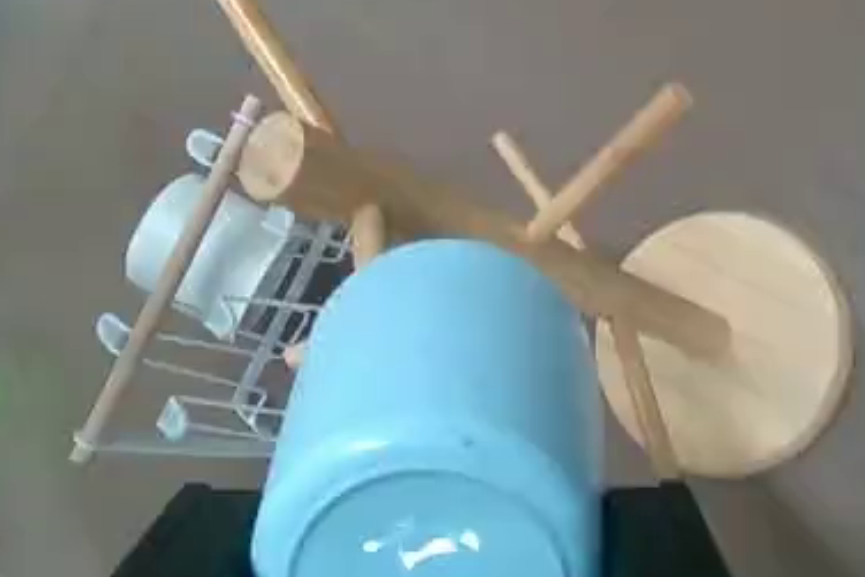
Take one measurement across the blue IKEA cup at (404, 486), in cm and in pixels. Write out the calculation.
True span ≈ 4.6 cm
Endpoints: (269, 483), (600, 491)
Span in the image = √((600 − 269)² + (491 − 483)²) = 331 px
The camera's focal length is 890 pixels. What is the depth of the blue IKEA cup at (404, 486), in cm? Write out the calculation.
Depth = focal length × true span ÷ span in the image = 890 × 4.6 ÷ 331 = 12.4 cm
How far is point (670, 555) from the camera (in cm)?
11.6
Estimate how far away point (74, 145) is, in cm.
95.8
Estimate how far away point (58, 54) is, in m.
1.025
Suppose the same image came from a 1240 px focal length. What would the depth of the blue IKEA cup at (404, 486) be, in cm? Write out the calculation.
Depth = focal length × true span ÷ span in the image = 1240 × 4.6 ÷ 331 = 17.2 cm
